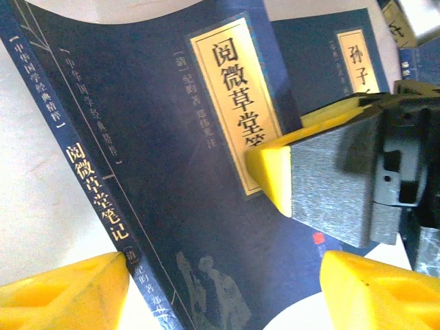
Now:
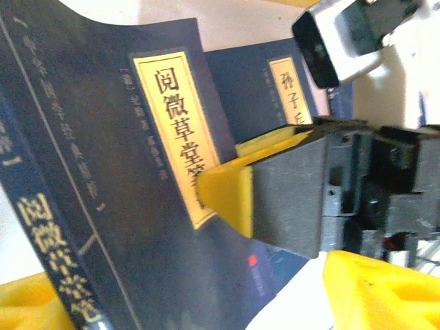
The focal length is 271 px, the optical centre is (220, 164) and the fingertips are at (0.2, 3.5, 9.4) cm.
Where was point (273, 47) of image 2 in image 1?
[342, 18]
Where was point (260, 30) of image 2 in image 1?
[328, 1]
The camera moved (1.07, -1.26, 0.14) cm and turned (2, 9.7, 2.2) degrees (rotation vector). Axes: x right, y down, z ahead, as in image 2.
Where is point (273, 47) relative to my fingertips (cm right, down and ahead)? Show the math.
Match in image 1: (342, 18)
Lens distortion: small
Without the rotation = (342, 18) rotated by (-2, -9.7, -2.2) degrees = (284, 34)
Parallax in y = 34 - 47 = -13 px
Pixels from centre = 34 - 164 = -130 px
Depth = (focal length × move down - pixels from centre × move ahead) / parallax = (271 × (-1.26) - (-130) × 0.14) / (-13) = (-341.46 - (-18.2)) / (-13) = -323.26 / (-13) = 24.9 cm
Right of the camera = (x - centre x) × depth / focal length = (273 - 220) × 24.9 / 271 = 4.9 cm
Down from the camera = (y - centre y) × depth / focal length = (47 - 164) × 24.9 / 271 = -10.8 cm
From the fingertips = (right, down, depth) - fingertips = (4.9, -10.8, 24.9) - (0.2, 3.5, 9.4) = (4.7, -14.3, 15.5) cm
Would closing now pinch that exact spot? no
